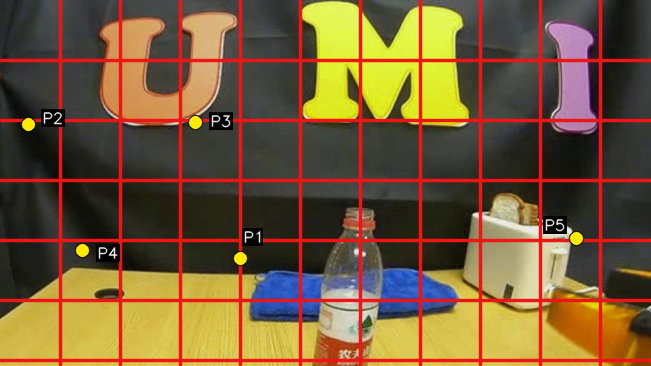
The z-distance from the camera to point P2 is 0.697 m.
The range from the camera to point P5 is 0.787 m.
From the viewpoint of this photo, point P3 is 0.763 m away.
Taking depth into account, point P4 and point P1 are 0.354 m apart.
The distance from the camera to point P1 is 0.784 m.
